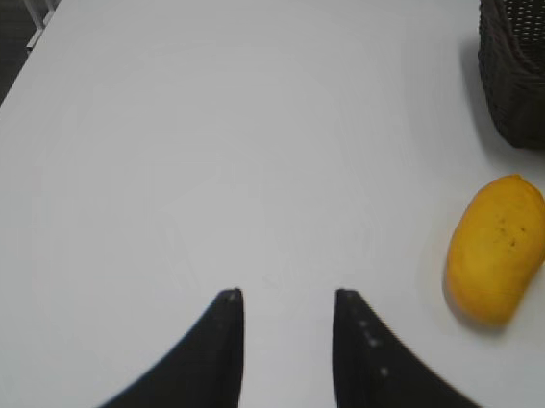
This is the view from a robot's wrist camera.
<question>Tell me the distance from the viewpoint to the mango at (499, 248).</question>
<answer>32.4cm</answer>
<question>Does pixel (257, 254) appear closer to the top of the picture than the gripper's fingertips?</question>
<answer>yes</answer>
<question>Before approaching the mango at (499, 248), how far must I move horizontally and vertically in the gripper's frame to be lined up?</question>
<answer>right 14.7cm and down 7.3cm</answer>
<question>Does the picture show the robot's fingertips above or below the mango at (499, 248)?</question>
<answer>below</answer>
